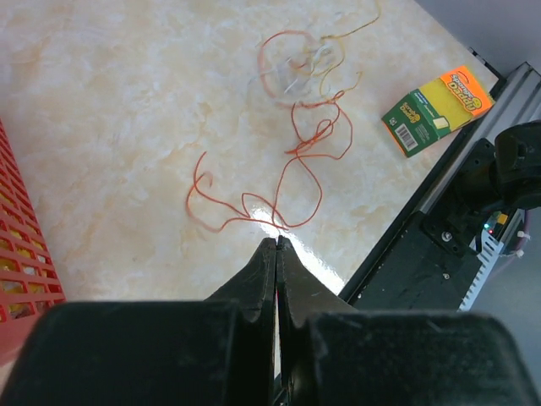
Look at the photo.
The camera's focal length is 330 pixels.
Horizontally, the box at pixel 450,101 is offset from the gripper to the right.
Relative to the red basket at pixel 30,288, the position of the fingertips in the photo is higher.
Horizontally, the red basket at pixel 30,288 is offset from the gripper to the left.
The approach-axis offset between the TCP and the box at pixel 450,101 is 30 centimeters.
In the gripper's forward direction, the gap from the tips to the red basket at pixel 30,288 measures 2 centimeters.
